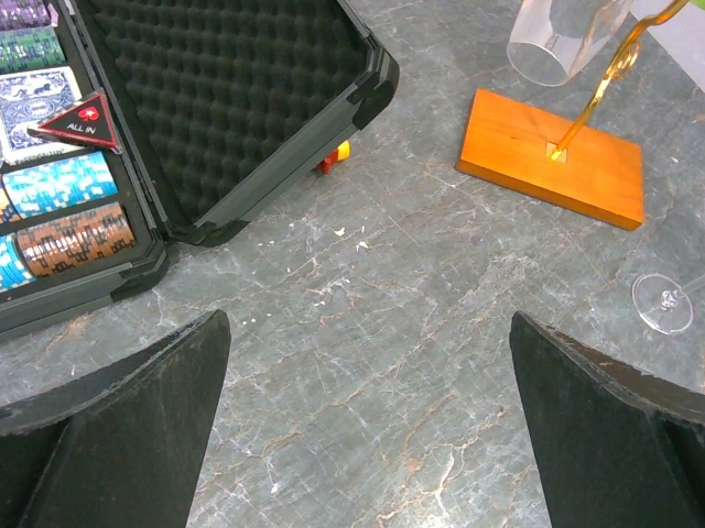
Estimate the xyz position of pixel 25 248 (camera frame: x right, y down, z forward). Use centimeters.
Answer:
(-22.3, -1.1, 33.6)

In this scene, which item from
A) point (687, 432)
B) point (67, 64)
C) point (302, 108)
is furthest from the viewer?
point (67, 64)

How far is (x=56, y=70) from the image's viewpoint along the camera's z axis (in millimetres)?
422

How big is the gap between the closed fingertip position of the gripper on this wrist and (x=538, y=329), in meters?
0.050

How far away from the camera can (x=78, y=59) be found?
0.441 m

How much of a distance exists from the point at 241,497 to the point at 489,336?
24.3 centimetres

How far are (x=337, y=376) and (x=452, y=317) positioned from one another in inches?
4.68

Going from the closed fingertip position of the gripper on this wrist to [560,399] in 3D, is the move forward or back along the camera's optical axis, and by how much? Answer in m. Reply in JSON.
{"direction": "back", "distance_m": 0.042}

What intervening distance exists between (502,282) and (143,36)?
0.406 meters

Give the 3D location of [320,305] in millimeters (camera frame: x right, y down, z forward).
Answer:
(-28, 36, 418)

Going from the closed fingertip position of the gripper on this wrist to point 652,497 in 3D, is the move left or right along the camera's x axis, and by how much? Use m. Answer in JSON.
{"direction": "right", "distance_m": 0.041}

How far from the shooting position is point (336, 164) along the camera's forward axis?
49.5cm

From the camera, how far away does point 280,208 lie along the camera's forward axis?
460 mm

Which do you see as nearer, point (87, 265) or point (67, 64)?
point (87, 265)

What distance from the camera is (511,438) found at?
0.387 m

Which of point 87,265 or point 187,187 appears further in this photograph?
point 187,187

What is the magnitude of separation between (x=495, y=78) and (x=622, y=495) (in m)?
0.605

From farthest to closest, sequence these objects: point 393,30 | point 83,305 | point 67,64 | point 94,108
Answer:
point 393,30
point 67,64
point 94,108
point 83,305

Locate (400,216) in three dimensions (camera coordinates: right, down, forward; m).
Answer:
(0.048, -0.048, 0.475)

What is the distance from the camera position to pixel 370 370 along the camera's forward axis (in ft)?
1.304

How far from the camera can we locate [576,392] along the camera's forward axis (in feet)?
0.322

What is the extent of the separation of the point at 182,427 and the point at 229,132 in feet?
1.012

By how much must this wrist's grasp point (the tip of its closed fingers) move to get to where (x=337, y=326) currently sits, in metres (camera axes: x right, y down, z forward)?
(-0.019, 0.035, 0.263)

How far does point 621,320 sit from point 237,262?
1.227 feet

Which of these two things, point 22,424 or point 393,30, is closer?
point 22,424

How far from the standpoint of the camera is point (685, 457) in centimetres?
6.4

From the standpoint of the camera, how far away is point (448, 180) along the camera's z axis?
50.7 centimetres
